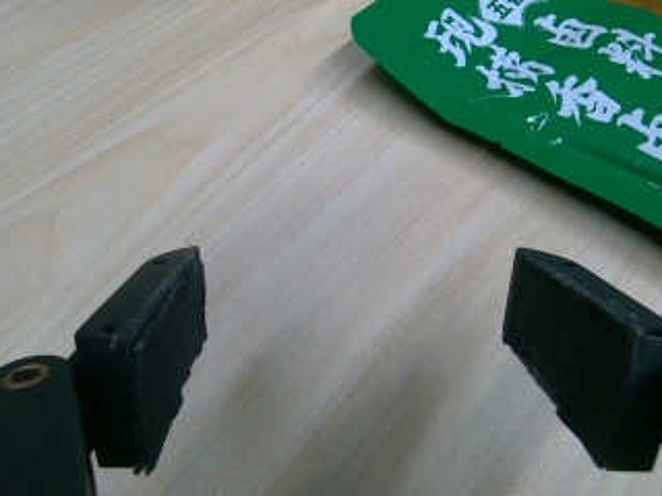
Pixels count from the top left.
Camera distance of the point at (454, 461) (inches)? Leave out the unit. 4.6
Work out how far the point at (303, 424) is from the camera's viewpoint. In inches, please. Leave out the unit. 4.7
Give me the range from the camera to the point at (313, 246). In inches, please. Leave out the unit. 5.6
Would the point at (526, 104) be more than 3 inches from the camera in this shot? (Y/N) Y
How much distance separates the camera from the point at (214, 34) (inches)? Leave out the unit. 7.3
